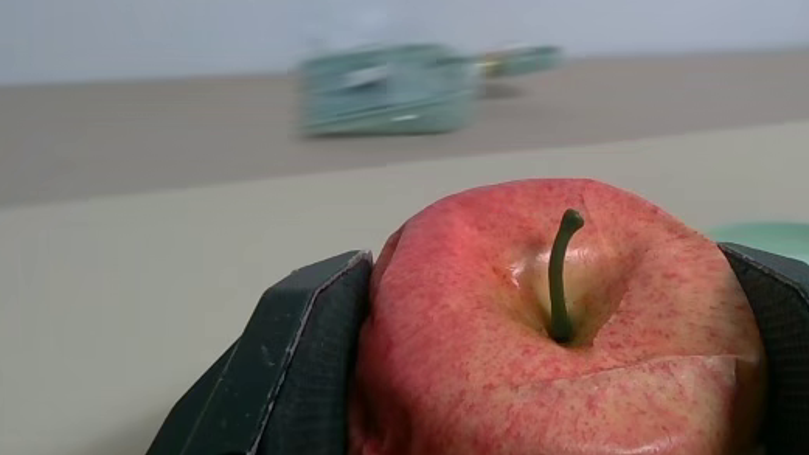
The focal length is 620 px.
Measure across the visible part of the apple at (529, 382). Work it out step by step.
Physical size: about 5.3 cm
Edges: (354, 382), (764, 382)
Apparent size = 764 - 354 = 410 px
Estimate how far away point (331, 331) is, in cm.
7.7
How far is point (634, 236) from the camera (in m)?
0.100
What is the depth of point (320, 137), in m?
0.414
